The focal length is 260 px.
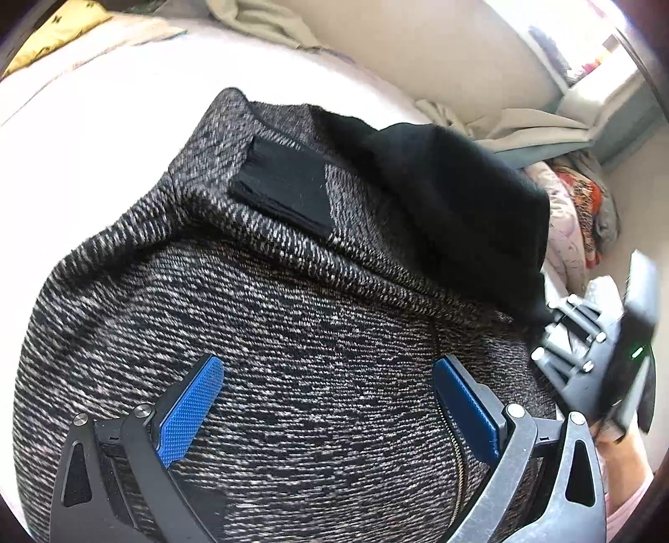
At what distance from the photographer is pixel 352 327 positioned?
146 mm

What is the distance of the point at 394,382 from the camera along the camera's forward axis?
5.58 inches

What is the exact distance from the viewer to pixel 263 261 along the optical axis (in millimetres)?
136

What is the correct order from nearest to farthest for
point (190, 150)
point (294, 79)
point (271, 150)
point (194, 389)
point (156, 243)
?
point (194, 389) < point (156, 243) < point (190, 150) < point (271, 150) < point (294, 79)

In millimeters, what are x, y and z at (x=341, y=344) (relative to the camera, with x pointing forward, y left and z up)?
(137, -7, -33)

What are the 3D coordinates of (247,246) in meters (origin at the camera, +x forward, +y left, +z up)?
(0.133, 0.043, 0.020)

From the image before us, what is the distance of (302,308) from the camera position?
13.5 centimetres

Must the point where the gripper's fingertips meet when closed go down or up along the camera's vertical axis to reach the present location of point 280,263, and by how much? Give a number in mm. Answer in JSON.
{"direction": "up", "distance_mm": 46}

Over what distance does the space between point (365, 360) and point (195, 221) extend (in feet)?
0.396

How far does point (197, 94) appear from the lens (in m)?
0.193

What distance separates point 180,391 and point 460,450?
0.175m

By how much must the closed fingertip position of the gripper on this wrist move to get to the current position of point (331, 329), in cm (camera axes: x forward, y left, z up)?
(0.7, -0.2, 1.0)

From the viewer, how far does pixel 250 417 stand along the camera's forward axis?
95 mm

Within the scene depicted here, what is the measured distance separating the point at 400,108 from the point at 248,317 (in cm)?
63.6

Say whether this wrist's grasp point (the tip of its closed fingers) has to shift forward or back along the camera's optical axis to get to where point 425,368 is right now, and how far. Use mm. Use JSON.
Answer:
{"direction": "forward", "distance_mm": 29}

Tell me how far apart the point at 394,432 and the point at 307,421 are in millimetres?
54

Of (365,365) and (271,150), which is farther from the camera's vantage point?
(271,150)

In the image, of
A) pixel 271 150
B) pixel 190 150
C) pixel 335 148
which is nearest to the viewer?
pixel 190 150

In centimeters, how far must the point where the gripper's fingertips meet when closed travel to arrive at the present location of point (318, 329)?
1.3

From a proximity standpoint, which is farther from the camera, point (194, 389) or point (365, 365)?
point (365, 365)

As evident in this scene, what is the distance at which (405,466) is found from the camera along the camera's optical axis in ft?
0.379

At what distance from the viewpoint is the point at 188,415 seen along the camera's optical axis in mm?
68

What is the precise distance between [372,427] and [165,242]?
0.469ft

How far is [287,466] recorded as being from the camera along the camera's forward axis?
0.091 meters

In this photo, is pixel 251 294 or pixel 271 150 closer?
pixel 251 294

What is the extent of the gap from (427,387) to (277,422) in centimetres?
10.4

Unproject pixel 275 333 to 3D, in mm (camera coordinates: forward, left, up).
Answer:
(120, 25, -24)
